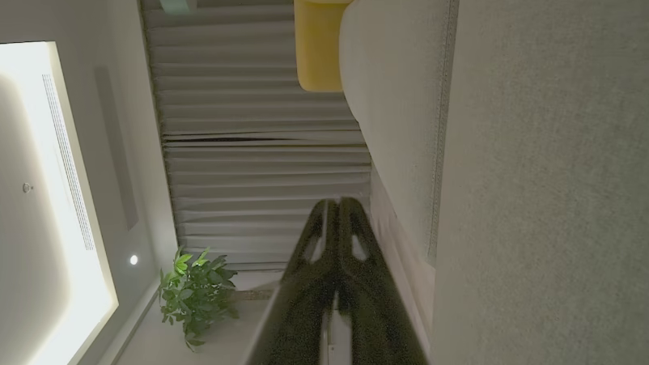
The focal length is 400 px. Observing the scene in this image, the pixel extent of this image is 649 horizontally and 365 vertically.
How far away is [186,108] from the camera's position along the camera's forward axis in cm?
372.7

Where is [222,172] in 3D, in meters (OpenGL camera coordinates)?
(-0.990, 0.095, -3.933)

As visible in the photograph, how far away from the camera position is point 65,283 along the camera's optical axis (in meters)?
2.813

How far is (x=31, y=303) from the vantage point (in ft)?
8.213

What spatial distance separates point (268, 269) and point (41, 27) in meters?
2.848

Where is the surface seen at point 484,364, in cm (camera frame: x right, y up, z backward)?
(11.8, -13.4, -29.1)

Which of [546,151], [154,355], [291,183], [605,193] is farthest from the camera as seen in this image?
[291,183]

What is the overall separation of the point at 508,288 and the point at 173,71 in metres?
3.818

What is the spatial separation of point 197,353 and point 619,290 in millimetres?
3543

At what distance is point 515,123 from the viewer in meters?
0.246

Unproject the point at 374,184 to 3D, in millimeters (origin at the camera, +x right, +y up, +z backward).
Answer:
(460, -23, -3684)

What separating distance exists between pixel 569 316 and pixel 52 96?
10.571 feet

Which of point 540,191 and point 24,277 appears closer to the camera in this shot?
point 540,191

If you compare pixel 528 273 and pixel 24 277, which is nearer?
pixel 528 273

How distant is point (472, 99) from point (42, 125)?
303.9 cm

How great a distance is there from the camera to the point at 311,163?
387.9 centimetres

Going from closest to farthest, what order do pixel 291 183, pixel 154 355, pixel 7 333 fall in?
pixel 7 333, pixel 154 355, pixel 291 183

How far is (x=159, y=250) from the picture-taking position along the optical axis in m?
4.165

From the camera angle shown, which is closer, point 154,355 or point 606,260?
point 606,260

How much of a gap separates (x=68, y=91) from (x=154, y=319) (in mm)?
2045

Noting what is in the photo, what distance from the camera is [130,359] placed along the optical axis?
10.468 feet

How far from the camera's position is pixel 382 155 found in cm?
87.6

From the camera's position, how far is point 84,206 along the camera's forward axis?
292.3 centimetres
